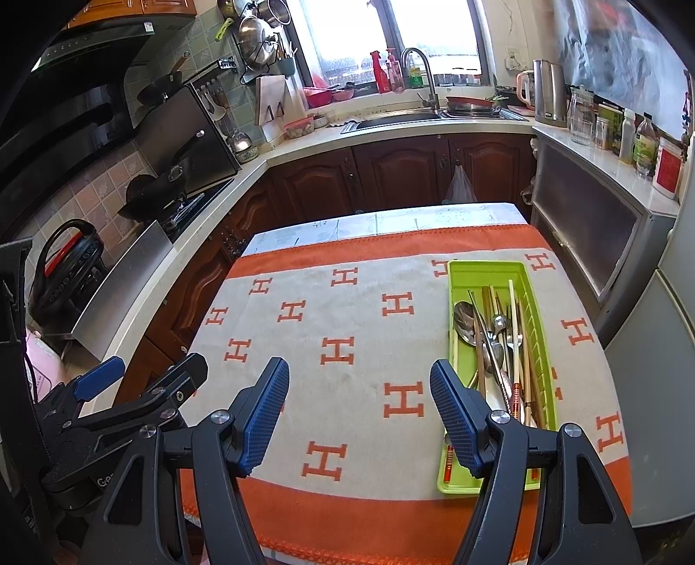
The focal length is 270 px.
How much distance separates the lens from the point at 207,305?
2.076 feet

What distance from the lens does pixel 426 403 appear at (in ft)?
0.930

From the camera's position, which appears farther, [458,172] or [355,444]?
[458,172]

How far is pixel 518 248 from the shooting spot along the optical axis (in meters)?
0.416

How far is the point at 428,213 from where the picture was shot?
560mm

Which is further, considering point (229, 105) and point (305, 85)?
point (305, 85)

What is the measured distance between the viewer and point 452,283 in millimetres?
382

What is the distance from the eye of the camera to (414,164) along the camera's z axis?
0.919 meters

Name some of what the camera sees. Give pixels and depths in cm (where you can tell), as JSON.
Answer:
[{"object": "green tray", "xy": [487, 270], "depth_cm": 35.7}, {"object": "utensils", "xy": [500, 348], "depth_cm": 28.2}, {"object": "sink", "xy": [391, 120]}]

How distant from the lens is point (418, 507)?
7.98 inches

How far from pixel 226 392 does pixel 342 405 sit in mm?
185

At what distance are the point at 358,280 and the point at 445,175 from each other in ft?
2.459

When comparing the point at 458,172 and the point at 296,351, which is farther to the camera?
the point at 458,172

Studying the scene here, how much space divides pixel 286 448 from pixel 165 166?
1.239 meters

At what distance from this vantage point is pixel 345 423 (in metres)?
0.287

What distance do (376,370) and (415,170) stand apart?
87.1 cm

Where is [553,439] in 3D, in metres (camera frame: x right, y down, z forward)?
(0.068, 0.049, 0.065)

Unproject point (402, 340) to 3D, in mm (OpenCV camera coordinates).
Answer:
(57, 55, 350)
